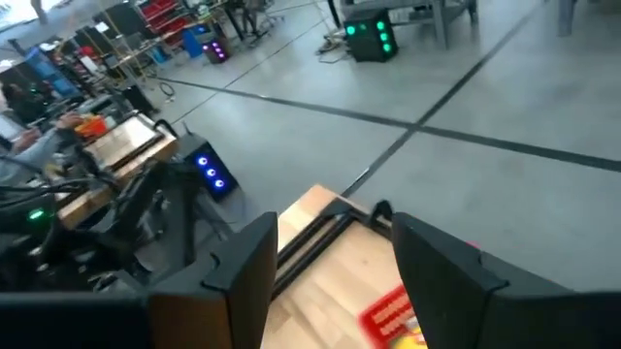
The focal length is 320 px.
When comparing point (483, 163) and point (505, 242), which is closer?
point (505, 242)

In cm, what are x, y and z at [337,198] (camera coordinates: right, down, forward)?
(6.9, 6.4, 77.6)

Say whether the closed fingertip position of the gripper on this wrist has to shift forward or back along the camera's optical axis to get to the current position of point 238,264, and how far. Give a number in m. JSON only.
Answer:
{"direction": "back", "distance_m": 0.041}

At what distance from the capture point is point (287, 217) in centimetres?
82.2

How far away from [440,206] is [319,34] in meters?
3.909

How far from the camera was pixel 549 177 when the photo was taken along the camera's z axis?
5.168 ft

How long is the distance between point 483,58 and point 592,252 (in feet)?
6.280

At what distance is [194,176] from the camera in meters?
0.656

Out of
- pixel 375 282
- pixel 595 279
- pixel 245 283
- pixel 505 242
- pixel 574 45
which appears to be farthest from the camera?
pixel 574 45

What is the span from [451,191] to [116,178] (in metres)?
1.762

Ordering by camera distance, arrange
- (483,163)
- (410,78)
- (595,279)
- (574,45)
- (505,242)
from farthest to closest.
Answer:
(410,78) → (574,45) → (483,163) → (505,242) → (595,279)

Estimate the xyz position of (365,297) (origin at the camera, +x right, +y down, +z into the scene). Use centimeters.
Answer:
(10.3, 22.9, 57.5)

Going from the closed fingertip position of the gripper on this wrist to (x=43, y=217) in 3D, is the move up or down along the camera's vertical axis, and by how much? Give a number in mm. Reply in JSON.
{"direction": "down", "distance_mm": 35}

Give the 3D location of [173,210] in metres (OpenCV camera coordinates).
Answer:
(-0.265, 0.076, 0.614)

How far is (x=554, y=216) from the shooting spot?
141.7 centimetres

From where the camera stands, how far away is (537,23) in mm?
2707

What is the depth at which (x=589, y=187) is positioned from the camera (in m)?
1.453

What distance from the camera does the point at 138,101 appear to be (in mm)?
4719

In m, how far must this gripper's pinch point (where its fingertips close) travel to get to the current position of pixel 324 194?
0.724

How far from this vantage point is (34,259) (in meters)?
0.325

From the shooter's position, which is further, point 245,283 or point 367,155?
point 367,155

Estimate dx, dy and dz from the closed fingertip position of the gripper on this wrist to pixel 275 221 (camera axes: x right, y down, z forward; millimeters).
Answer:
(-21, -3, -10)

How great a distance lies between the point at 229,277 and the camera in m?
0.063

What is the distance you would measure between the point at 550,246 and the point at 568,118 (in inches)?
36.12

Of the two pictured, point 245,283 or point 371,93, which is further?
point 371,93

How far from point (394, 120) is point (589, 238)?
146.0cm

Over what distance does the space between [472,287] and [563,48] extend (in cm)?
304.5
